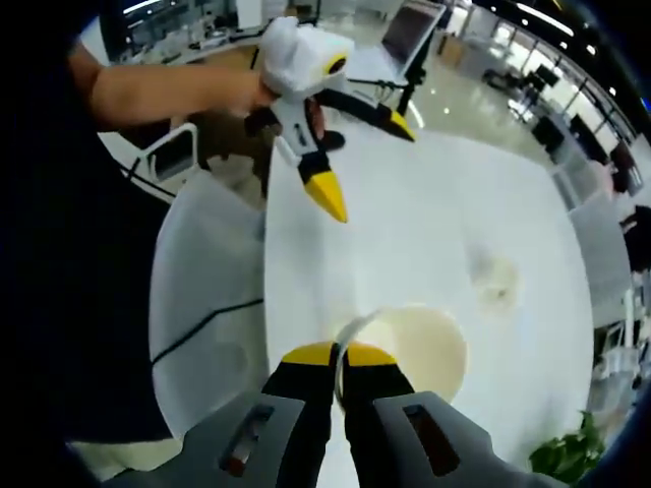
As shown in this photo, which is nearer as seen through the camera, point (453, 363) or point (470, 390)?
point (453, 363)

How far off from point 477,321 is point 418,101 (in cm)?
290.1

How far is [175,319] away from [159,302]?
3.1 cm

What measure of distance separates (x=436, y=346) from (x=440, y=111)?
121.72 inches

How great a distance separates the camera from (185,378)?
188mm

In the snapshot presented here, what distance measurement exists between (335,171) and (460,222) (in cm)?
30.3

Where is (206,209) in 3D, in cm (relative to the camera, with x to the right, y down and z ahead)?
(-18.9, -5.5, 27.3)

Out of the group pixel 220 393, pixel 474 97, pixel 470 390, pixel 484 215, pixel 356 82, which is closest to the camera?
pixel 220 393

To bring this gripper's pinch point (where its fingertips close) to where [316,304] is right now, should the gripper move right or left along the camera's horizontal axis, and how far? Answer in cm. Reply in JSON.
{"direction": "left", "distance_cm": 4.2}

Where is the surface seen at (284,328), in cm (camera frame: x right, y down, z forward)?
(-8.3, 13.1, 32.3)

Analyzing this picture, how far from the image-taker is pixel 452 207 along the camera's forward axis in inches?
17.37

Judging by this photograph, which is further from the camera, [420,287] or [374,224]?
[374,224]

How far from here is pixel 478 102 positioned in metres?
2.52

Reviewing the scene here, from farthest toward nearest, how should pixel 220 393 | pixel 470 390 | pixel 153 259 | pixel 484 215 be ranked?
pixel 484 215 > pixel 470 390 > pixel 220 393 > pixel 153 259

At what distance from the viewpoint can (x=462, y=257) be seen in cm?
39.7

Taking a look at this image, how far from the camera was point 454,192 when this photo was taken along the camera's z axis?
0.46 metres

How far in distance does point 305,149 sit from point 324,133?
0.34m

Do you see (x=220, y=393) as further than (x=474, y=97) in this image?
No

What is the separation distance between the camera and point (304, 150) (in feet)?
0.59

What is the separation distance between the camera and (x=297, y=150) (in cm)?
17.8

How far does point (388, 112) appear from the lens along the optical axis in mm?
225

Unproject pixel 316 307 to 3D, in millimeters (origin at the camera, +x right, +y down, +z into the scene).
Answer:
(-31, 97, 341)

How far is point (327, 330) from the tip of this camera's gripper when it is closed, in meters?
0.22

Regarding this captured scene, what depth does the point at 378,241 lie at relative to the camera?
1.291 ft

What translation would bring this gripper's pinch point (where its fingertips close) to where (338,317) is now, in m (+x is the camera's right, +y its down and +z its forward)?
(-0.007, 0.058, 0.209)

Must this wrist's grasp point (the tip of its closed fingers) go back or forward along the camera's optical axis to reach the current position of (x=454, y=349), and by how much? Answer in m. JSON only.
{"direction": "back", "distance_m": 0.036}

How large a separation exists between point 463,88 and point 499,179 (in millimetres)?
3918
